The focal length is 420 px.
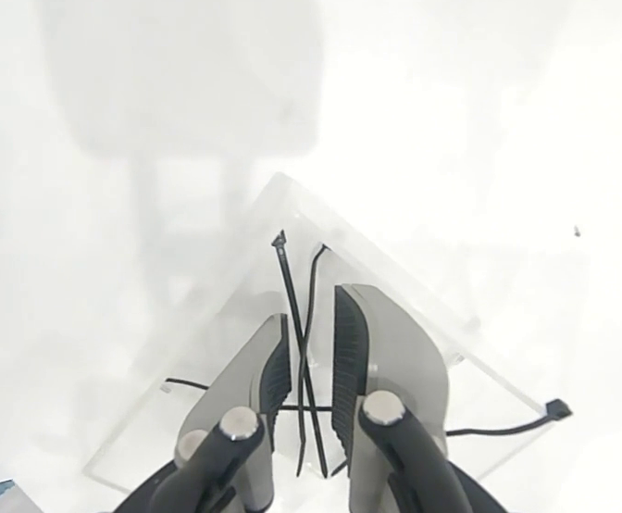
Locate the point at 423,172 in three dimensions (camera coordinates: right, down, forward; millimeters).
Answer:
(34, -24, 130)

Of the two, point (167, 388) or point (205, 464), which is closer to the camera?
point (205, 464)

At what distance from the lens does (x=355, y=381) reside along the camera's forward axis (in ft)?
0.324

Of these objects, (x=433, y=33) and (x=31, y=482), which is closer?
(x=433, y=33)

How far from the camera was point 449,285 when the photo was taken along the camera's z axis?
0.463 feet

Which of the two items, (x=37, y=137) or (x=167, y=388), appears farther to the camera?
(x=167, y=388)

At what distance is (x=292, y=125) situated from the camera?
4.90 inches

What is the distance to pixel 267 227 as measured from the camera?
13.3cm

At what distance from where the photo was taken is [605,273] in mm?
142

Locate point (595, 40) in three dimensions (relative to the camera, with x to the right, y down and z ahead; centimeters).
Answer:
(7.8, -5.7, 12.1)

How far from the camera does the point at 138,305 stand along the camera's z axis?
0.139 m

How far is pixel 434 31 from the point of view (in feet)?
0.389

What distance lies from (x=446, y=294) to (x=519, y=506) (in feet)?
0.393

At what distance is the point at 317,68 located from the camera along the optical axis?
0.120 meters

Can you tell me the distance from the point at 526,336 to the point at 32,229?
6.74 inches

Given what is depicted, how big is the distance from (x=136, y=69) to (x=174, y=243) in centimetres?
4.8

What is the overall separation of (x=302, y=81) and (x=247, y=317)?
75 millimetres
